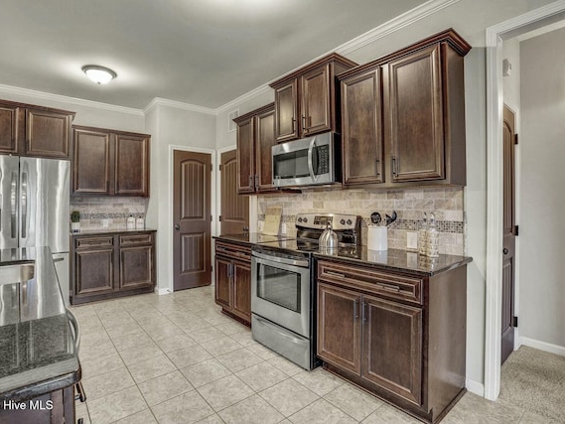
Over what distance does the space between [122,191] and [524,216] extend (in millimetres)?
4878

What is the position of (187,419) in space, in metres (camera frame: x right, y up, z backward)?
(-0.57, -1.25, -1.93)

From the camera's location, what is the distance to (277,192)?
3.55 m

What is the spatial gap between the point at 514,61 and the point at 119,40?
3.60 meters

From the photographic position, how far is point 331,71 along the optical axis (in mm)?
2696

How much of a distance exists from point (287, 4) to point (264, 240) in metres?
2.08

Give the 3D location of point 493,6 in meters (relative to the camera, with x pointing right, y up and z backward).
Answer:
(1.42, 1.38, -2.17)

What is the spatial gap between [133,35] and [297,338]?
3.02 m

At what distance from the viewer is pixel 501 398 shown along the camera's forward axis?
2151 millimetres

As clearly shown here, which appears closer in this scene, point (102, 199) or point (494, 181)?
point (494, 181)

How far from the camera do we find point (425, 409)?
6.05 ft

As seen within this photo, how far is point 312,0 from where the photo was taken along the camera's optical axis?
96.1 inches

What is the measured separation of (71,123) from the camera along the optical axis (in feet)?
13.6

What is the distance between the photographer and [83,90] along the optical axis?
4.27m

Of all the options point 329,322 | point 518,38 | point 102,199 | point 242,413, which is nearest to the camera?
point 242,413

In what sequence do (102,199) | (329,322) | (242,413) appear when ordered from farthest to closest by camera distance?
(102,199)
(329,322)
(242,413)

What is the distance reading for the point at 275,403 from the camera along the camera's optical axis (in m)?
2.09

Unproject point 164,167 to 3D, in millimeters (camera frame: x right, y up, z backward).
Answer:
(-1742, 657, -4726)

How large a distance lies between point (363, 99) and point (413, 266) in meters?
1.33

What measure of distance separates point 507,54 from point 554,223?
4.92ft

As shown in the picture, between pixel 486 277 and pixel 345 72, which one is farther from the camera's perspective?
pixel 345 72

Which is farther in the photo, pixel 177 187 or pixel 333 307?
pixel 177 187

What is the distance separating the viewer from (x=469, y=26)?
2284mm
